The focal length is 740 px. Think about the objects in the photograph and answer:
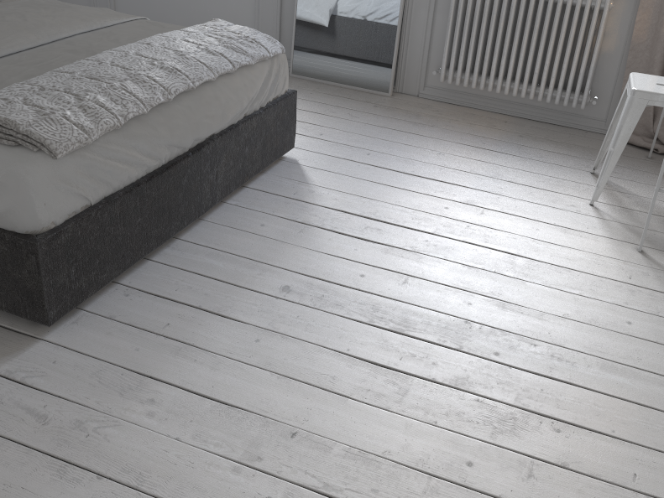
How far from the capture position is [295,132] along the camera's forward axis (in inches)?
137

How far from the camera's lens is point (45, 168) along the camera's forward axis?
80.8 inches

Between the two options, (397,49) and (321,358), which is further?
(397,49)

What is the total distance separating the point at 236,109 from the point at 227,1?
2198 millimetres

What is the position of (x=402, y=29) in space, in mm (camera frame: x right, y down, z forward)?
(414, -1288, 4333)

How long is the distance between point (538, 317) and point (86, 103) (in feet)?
5.21

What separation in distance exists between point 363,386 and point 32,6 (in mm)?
2248

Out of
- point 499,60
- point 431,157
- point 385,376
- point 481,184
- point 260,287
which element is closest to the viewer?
point 385,376

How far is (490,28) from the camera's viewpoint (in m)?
4.03

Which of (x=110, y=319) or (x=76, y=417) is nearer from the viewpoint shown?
(x=76, y=417)

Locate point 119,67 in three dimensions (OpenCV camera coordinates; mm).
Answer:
(-714, -612, 2524)

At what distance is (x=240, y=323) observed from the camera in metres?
2.33

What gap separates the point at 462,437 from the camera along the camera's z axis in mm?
1952

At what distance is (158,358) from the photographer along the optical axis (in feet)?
7.07

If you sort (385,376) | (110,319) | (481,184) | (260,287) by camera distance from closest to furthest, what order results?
(385,376) < (110,319) < (260,287) < (481,184)

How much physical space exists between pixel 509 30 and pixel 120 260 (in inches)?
102

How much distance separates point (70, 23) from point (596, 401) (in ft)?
8.09

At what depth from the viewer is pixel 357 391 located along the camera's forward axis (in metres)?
2.09

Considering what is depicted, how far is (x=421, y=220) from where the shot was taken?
3032 mm

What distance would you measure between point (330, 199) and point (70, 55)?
1140 mm

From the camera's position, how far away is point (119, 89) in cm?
238

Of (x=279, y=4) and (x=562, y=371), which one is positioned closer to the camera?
(x=562, y=371)

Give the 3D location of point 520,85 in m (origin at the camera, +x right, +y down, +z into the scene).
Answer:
(1.06, -0.92, 4.14)
